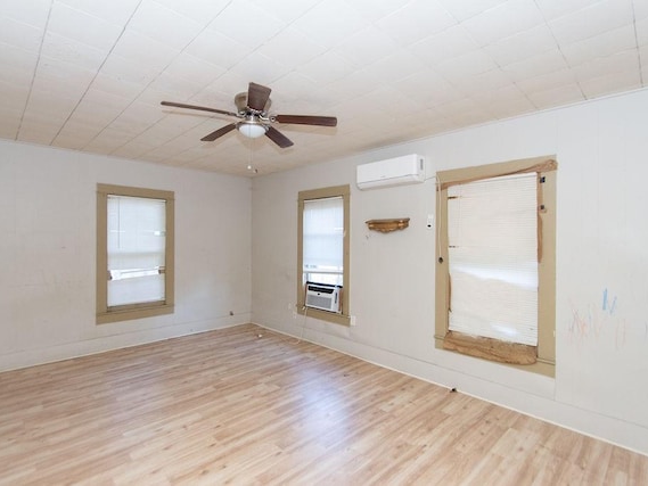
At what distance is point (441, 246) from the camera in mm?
3709

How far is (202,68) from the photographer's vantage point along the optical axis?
2.24 meters

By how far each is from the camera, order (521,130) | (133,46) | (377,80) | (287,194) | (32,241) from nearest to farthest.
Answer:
1. (133,46)
2. (377,80)
3. (521,130)
4. (32,241)
5. (287,194)

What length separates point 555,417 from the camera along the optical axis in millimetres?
2977

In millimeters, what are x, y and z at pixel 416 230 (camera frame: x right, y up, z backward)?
(1025, 141, -3921)

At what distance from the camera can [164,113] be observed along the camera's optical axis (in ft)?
9.91

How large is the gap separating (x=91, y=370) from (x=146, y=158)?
109 inches

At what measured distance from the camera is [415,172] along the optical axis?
3697 mm

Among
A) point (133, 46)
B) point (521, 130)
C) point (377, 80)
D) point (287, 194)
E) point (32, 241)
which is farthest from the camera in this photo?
point (287, 194)

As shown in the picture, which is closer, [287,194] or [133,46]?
[133,46]

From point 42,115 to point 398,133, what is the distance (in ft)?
11.2

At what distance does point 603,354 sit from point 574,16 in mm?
2411

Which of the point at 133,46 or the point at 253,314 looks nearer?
the point at 133,46

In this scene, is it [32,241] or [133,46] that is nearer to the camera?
[133,46]

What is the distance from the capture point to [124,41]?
6.34ft

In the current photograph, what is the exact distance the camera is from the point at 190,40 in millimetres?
1934

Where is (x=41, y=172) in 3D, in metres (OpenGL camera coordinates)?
(-3.45, 0.86, -4.04)

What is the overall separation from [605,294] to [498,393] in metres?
1.26

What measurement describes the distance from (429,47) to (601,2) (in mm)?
786

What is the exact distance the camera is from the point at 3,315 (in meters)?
3.79

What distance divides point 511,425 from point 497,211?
1.85 metres

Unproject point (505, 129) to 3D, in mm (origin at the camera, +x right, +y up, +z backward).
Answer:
(1677, 1061, -3299)

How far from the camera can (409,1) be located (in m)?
1.69
